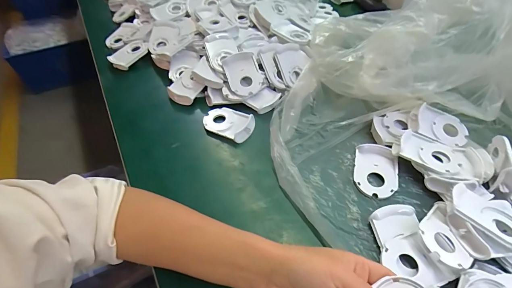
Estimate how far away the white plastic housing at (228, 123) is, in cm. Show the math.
Endpoints: (207, 112), (253, 131)
True size: about 8.1 cm
Apparent size = sqrt((253 - 207)^2 + (131 - 112)^2) = 50 px
Focal length: about 270 px
Depth = focal length * true size / apparent size = 270 * 8.1 / 50 = 43.7 cm
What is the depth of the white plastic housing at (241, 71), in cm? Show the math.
Endpoints: (233, 54), (253, 95)
True size: about 8.0 cm
Apparent size = sqrt((253 - 233)^2 + (95 - 54)^2) = 46 px
Depth = focal length * true size / apparent size = 270 * 8.0 / 46 = 47.0 cm
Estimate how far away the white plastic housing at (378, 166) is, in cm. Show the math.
Endpoints: (378, 144), (378, 199)
True size: about 7.6 cm
Apparent size = 199 - 144 = 55 px
Depth = focal length * true size / apparent size = 270 * 7.6 / 55 = 37.3 cm
